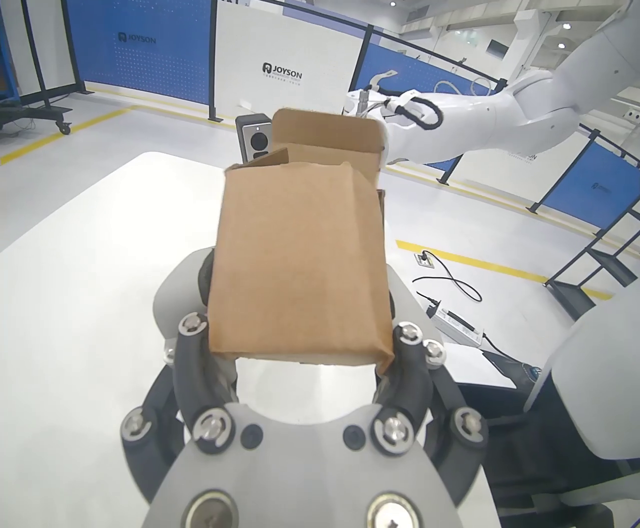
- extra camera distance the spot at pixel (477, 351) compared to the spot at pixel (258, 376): 0.46 m.
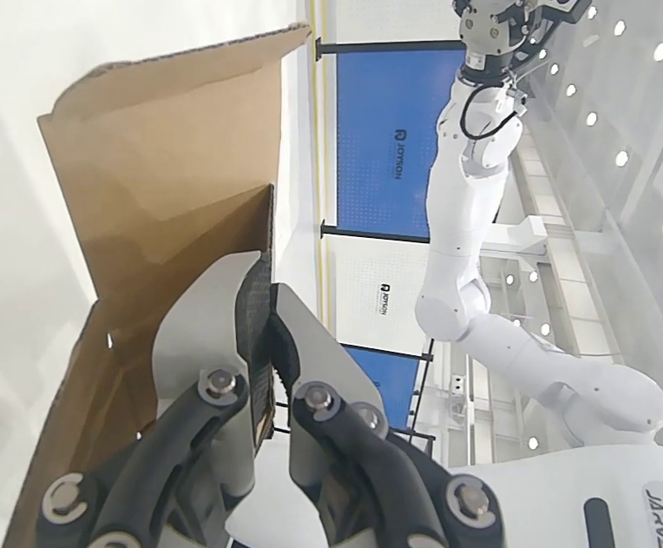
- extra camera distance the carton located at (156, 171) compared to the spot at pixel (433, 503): 0.03 m.
